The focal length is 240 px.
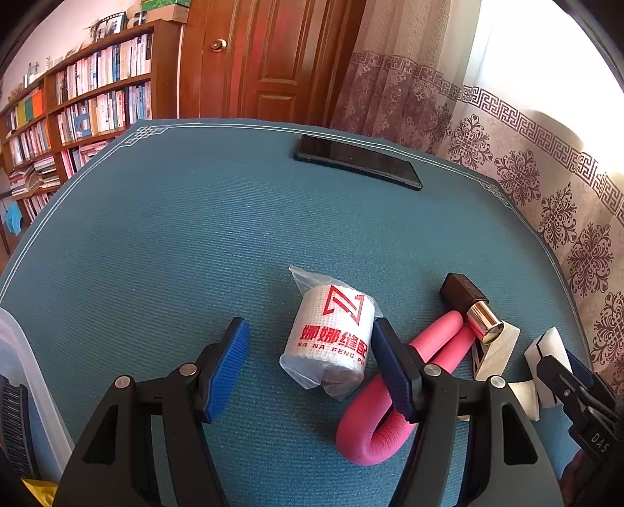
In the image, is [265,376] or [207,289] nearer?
[265,376]

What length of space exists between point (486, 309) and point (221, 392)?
152 mm

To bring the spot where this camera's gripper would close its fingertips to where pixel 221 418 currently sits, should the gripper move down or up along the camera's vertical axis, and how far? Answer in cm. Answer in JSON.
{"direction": "down", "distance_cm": 3.9}

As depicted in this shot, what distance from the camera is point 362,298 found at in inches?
4.12

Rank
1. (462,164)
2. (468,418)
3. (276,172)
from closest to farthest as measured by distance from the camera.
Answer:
(468,418) → (276,172) → (462,164)

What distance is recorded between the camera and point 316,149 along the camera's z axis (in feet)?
0.913

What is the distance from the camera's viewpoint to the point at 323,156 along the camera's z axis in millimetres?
266

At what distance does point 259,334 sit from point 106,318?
0.100 meters

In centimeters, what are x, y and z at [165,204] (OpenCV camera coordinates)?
(-12.6, -5.0, 18.2)

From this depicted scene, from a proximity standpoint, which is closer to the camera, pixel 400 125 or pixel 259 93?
pixel 400 125

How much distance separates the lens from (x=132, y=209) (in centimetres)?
17.1

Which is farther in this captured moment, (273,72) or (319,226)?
(273,72)

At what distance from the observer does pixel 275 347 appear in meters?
0.120

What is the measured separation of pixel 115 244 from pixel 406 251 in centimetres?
23.8

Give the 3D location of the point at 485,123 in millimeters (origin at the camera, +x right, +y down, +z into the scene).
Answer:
(387, -300, 348)

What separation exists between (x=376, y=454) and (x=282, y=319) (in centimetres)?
8.7

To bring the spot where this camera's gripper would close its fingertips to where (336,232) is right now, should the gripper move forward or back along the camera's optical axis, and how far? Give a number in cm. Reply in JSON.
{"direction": "forward", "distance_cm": 5.8}

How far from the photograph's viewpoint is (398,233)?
0.202m

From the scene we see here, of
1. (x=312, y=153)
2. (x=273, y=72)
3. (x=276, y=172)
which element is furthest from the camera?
(x=273, y=72)

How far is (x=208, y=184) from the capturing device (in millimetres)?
209

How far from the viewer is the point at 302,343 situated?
0.299 feet

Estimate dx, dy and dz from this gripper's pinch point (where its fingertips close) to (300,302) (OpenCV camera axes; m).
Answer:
(-0.004, -0.010, 0.010)

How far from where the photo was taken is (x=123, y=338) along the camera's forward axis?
101 mm

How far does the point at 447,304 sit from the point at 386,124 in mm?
615

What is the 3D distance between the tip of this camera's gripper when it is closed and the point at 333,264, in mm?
51

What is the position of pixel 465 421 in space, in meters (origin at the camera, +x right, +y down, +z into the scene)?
(0.094, 0.096, 0.096)

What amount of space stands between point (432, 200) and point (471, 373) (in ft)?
0.701
